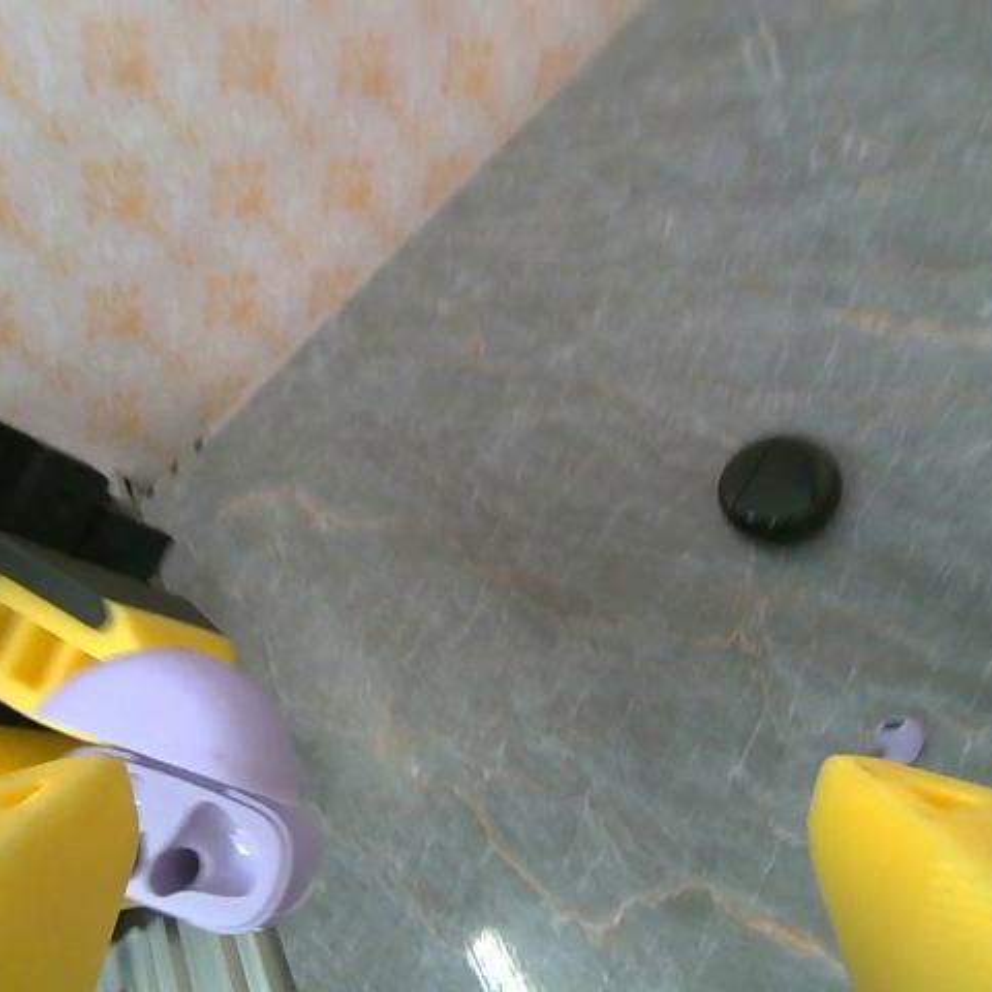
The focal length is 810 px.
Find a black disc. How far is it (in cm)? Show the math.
Location: (780, 488)
Endpoints: (727, 461), (832, 514)
Size in the image = √((832 − 727)² + (514 − 461)²) = 118 px
Actual size ≈ 4.8 cm
Distance from the camera = focal length × actual size / size in the image = 810 × 4.8 / 118 = 32.9 cm
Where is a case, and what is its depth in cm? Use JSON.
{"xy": [197, 811], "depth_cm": 12.4}
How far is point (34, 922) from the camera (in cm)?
7.4
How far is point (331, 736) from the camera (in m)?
0.41
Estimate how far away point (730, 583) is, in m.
0.34
